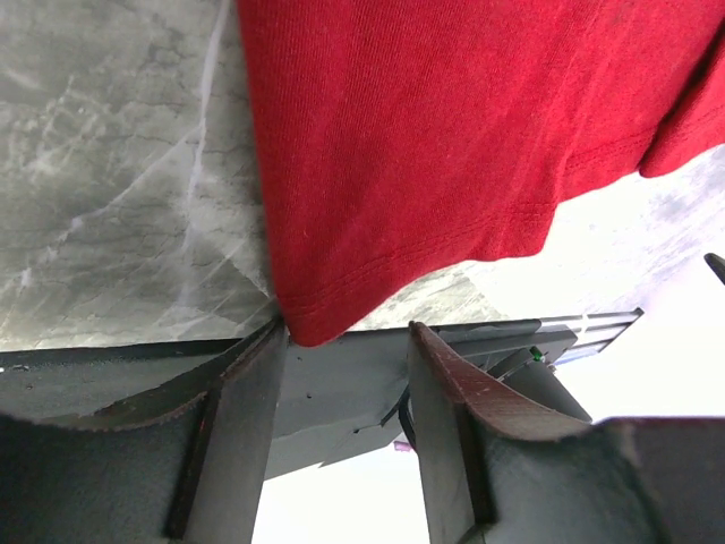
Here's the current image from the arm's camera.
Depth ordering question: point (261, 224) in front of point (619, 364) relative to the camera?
Yep.
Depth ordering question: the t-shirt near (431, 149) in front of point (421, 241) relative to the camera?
Yep.
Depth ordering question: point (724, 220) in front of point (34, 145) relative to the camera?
Nope.
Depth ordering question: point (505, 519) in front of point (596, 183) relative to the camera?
Yep.
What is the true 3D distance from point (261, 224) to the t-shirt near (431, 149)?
In the real scene, point (261, 224) and the t-shirt near (431, 149) are separated by 49 mm, point to point.
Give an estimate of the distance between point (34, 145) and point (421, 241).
Straight-line distance, point (34, 145) to point (421, 241): 103 mm.
